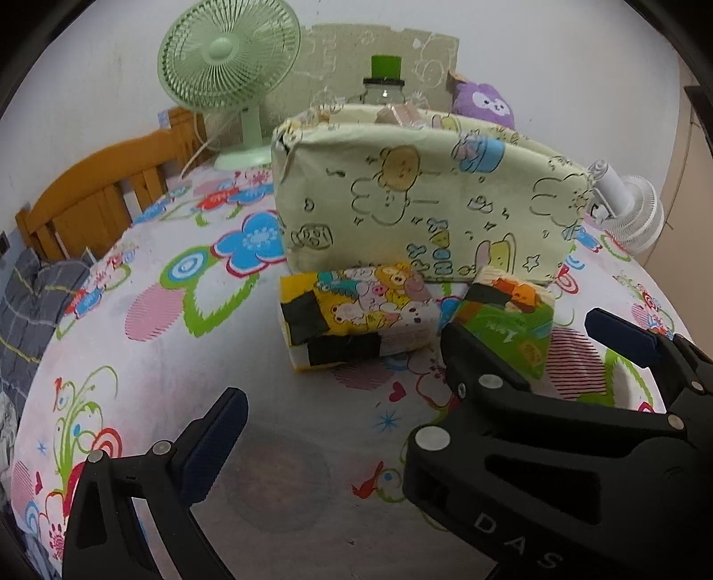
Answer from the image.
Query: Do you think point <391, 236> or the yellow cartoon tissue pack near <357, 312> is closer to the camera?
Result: yellow cartoon tissue pack near <357, 312>
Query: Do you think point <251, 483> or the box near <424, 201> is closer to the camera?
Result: point <251, 483>
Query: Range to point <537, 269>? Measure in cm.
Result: 16.4
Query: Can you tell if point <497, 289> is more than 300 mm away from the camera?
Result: No
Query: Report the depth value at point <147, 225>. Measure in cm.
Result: 25.6
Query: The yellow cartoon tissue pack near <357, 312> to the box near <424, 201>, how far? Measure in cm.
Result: 6.7
